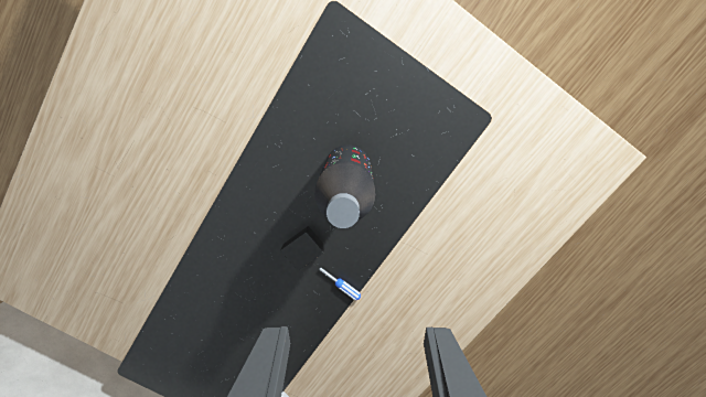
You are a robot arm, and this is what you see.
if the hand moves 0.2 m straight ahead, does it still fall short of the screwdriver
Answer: Yes.
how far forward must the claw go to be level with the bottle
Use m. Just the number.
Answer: 0.222
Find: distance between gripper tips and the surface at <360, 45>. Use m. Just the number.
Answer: 0.414
